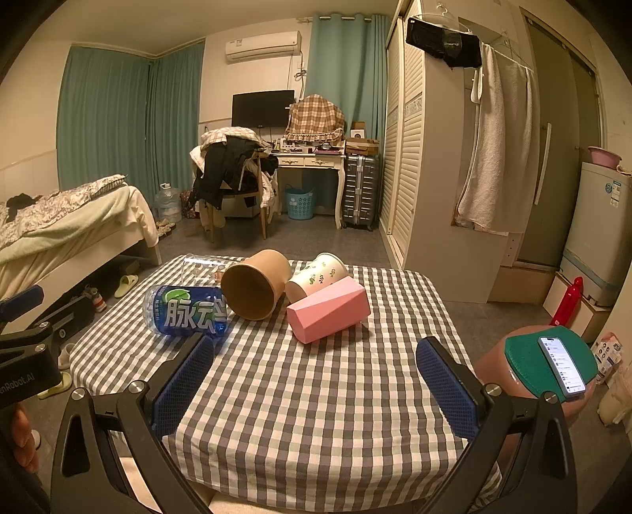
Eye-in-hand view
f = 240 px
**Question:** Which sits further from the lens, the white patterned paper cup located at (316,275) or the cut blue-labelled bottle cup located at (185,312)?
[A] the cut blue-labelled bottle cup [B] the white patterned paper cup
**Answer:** B

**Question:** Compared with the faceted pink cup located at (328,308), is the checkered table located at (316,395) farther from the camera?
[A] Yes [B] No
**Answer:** B

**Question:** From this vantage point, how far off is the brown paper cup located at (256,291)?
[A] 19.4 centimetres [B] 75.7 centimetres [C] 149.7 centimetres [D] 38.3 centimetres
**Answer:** D

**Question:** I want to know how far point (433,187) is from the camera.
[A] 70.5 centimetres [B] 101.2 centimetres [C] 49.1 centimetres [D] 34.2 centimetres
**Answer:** B

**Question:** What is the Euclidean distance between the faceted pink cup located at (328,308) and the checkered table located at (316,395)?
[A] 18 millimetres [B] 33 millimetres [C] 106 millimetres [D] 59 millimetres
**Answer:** C

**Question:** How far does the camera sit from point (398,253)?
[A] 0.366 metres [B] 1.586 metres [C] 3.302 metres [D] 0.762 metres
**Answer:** B

